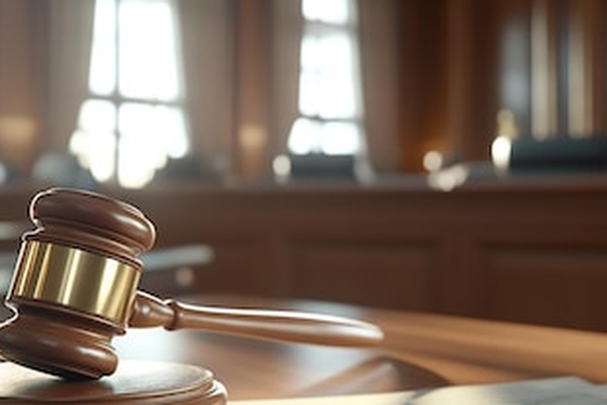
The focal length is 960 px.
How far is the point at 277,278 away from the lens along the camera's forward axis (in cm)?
357

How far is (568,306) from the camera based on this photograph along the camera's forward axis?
296 cm

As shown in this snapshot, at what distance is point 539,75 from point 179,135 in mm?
3207

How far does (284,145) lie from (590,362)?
723 centimetres

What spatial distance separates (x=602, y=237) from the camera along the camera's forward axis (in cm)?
288

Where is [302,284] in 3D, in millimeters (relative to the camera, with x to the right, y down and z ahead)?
(-3, 300, 3507)

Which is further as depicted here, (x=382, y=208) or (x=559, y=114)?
(x=559, y=114)

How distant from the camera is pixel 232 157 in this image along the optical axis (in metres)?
7.75

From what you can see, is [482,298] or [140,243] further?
[482,298]

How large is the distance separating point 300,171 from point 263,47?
381 centimetres

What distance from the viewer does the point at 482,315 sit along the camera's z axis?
123 inches

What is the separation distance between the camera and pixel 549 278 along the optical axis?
2979mm

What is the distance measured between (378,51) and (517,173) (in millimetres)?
5595

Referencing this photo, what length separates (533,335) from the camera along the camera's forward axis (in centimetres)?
117

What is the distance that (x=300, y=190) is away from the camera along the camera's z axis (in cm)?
349

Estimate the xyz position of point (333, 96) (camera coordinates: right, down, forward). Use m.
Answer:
(0.28, -0.95, 8.69)

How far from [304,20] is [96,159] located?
242 centimetres

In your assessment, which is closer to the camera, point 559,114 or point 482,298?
point 482,298

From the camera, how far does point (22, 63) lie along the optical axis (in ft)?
21.2

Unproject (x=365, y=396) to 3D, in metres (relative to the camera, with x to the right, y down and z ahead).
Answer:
(0.05, 0.15, 0.76)

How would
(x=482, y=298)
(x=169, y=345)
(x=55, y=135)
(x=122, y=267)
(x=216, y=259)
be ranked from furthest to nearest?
1. (x=55, y=135)
2. (x=216, y=259)
3. (x=482, y=298)
4. (x=169, y=345)
5. (x=122, y=267)

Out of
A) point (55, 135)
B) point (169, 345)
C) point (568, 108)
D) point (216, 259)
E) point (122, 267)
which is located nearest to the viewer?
point (122, 267)

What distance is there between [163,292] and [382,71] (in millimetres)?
6116
